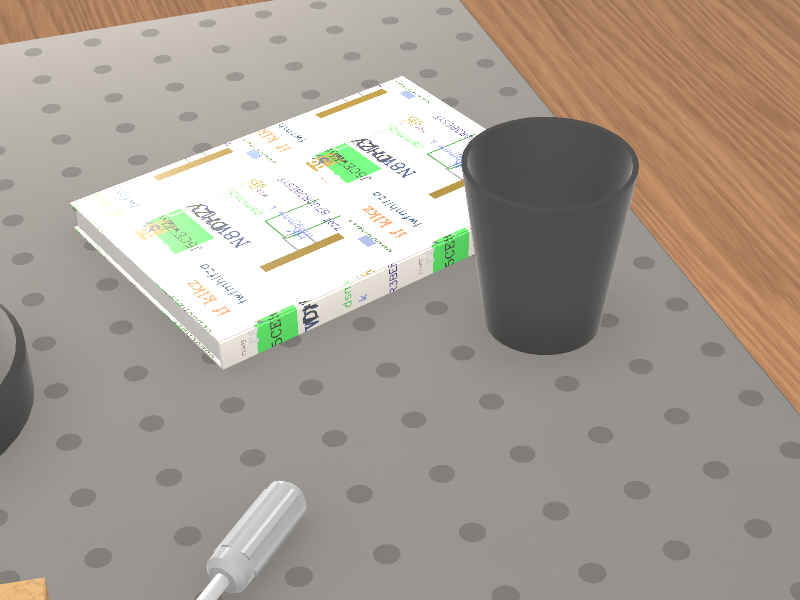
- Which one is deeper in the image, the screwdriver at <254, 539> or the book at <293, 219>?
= book
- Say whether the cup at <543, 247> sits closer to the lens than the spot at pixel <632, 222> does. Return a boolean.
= true
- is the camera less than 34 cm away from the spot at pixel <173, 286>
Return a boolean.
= false
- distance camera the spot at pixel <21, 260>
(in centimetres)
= 88.8
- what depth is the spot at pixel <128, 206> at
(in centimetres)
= 89.7
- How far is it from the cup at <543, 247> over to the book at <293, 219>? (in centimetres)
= 17.9
